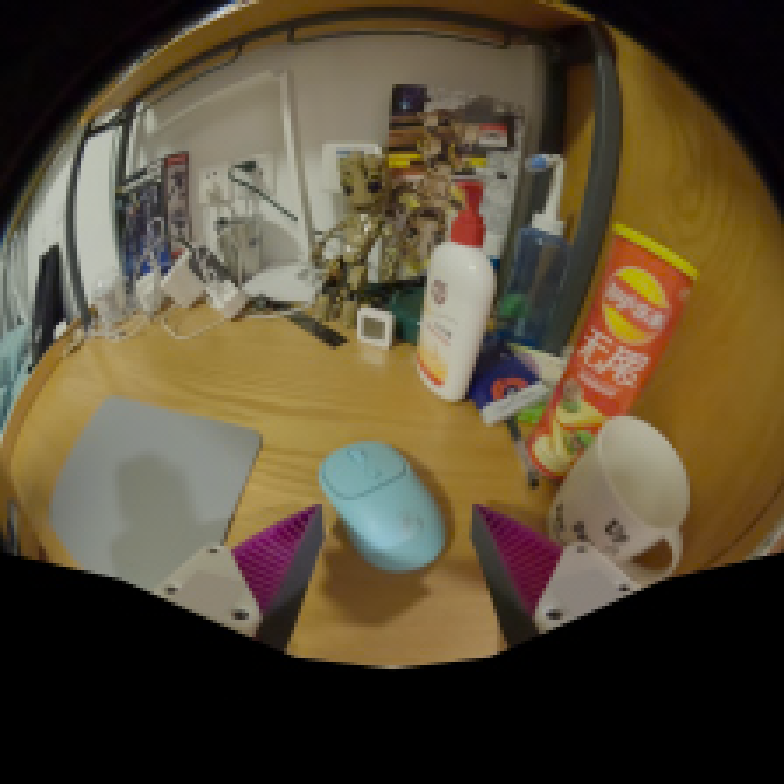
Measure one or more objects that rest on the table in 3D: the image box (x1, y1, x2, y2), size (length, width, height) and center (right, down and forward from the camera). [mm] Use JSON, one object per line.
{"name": "light blue computer mouse", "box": [318, 441, 444, 574], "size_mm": [102, 59, 31], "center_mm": [-8, 79, 200]}

